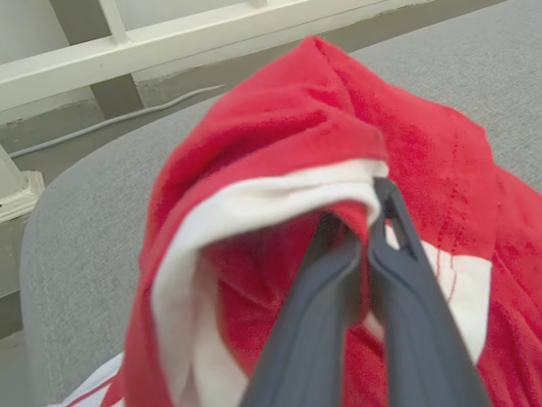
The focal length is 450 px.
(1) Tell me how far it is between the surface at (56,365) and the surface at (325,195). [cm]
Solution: 22.0 centimetres
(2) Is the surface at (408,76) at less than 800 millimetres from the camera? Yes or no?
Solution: yes
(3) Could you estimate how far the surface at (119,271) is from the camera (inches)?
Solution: 10.5 inches
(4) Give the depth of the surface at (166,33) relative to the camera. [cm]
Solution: 59.8 centimetres
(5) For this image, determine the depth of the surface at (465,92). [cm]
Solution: 31.0 centimetres
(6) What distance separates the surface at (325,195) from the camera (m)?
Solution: 0.087 metres
